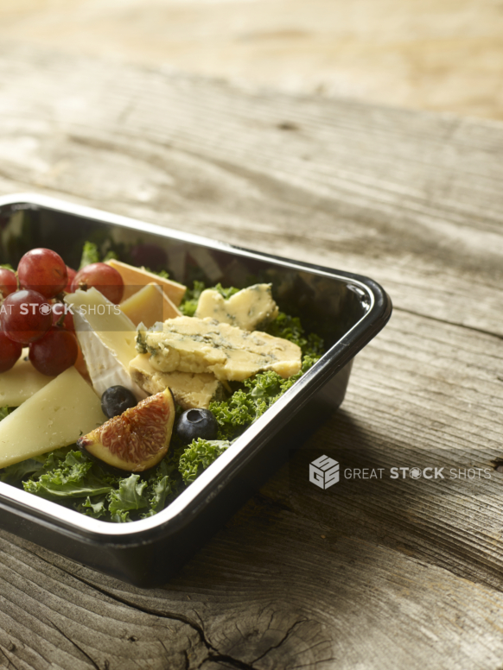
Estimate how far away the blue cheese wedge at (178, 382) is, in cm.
57.4
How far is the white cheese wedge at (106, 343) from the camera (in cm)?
58.5
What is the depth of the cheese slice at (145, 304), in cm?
60.5
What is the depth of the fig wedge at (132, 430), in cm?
55.5
